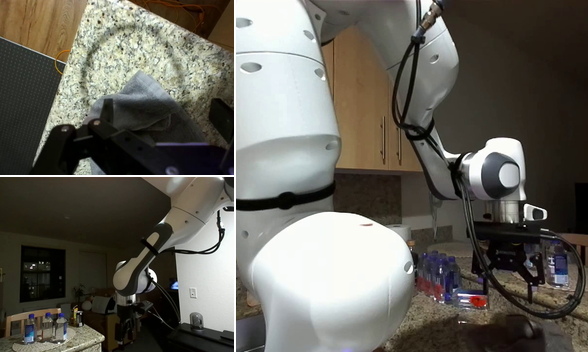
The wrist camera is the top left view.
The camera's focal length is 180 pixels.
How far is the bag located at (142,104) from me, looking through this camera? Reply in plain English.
Along the camera's viewing axis, the bag located at (142,104) is 37.0cm out.

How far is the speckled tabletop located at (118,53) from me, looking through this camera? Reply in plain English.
Along the camera's viewing axis, the speckled tabletop located at (118,53) is 40.2cm out.

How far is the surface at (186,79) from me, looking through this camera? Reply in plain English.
Along the camera's viewing axis, the surface at (186,79) is 41.1cm out.

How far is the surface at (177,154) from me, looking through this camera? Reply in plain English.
Along the camera's viewing axis, the surface at (177,154) is 8.7cm out.

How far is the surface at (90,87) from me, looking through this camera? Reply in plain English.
Along the camera's viewing axis, the surface at (90,87) is 42.8cm out.

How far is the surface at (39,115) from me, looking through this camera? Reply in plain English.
Along the camera's viewing axis, the surface at (39,115) is 148.4cm out.

